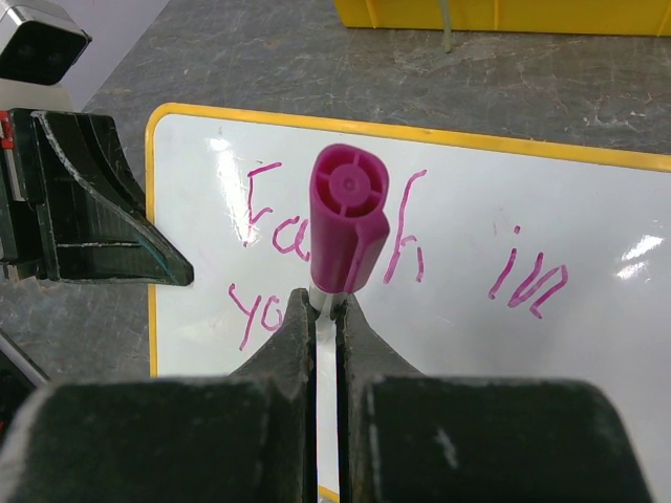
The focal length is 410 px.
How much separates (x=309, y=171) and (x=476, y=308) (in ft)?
0.330

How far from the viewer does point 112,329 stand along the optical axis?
0.391m

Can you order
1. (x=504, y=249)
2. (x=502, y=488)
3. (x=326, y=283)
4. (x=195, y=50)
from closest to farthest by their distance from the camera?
(x=502, y=488)
(x=326, y=283)
(x=504, y=249)
(x=195, y=50)

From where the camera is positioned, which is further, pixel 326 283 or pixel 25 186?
pixel 25 186

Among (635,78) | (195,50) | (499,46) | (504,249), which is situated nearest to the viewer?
(504,249)

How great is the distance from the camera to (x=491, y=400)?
0.034m

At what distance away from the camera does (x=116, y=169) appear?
259mm

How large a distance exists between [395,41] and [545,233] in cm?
33.9

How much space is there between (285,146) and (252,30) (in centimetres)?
40.3

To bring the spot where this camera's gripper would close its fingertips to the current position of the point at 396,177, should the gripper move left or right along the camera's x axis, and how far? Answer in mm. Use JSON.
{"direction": "right", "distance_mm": 30}

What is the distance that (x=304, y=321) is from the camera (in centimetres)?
11.8

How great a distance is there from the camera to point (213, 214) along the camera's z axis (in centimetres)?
23.0

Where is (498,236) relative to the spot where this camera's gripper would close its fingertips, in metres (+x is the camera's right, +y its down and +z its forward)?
(0.071, -0.025, 0.021)

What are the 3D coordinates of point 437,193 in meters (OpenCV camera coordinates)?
(0.045, -0.026, 0.178)

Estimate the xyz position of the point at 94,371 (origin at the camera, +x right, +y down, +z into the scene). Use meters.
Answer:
(-0.222, 0.111, 0.377)

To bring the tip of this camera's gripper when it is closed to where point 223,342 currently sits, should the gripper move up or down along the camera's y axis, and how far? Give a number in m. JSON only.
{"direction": "down", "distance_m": 0.036}

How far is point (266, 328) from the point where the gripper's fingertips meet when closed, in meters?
0.092

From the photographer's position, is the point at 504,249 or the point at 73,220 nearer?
the point at 504,249

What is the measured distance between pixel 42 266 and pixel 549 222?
0.274 m

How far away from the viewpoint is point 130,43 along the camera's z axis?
0.644 m

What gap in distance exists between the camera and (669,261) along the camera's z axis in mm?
147

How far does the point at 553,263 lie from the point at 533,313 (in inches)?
0.90

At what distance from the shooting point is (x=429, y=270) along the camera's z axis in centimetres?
18.6

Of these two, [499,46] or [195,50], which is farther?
[195,50]

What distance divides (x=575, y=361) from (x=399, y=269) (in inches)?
3.20

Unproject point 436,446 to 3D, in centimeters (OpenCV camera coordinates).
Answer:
(1.0, 1.8, 3.8)

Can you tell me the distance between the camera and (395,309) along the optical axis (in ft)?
0.645
